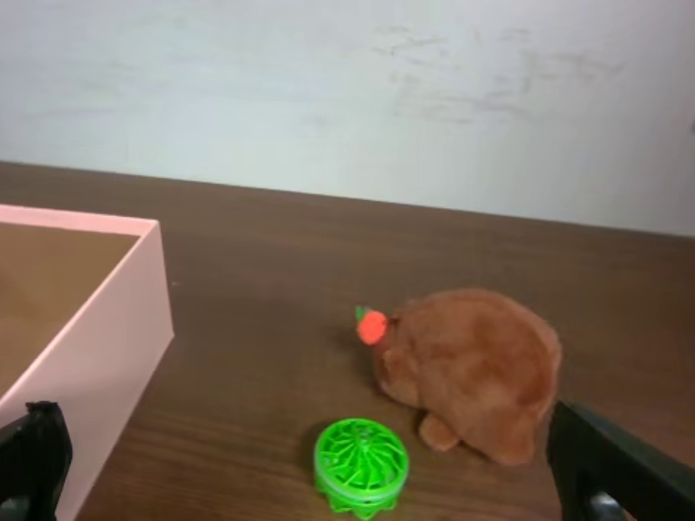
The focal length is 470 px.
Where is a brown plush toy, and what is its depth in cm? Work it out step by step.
Position in the image: (466, 349)
Edge pixels: (436, 449), (469, 289)
Apparent size = √((469 - 436)² + (449 - 289)²) = 163 px
True size ≈ 10.2 cm
Depth = focal length × true size / apparent size = 470 × 10.2 / 163 = 29.4 cm
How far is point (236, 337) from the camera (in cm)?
37.7
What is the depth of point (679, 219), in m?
0.587
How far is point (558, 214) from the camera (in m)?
0.608
